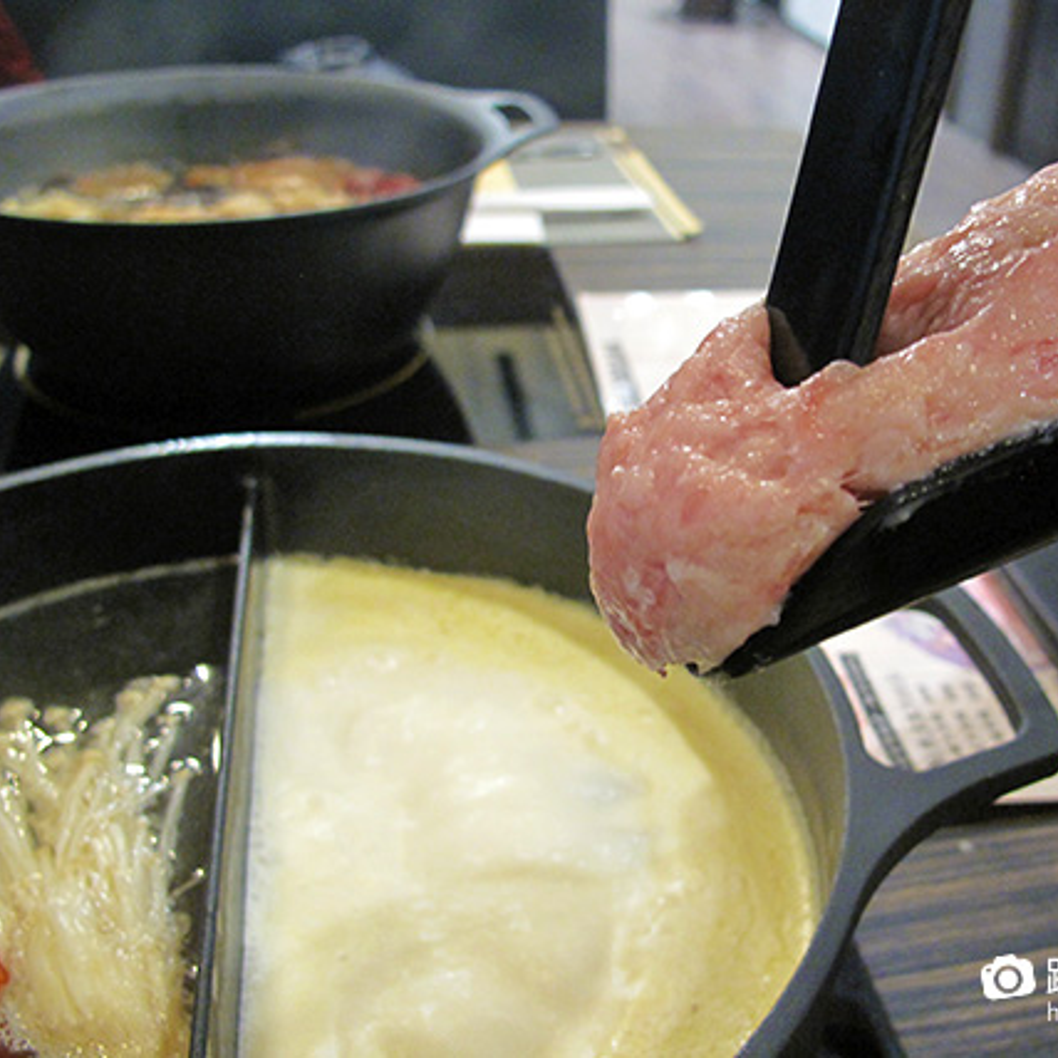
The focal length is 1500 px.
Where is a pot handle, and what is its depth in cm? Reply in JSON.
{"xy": [974, 774], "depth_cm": 29.5}
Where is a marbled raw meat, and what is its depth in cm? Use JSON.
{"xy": [1014, 330], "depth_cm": 25.4}
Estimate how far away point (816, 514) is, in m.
0.242
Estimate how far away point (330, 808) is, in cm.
36.2
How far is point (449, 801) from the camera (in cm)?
36.4
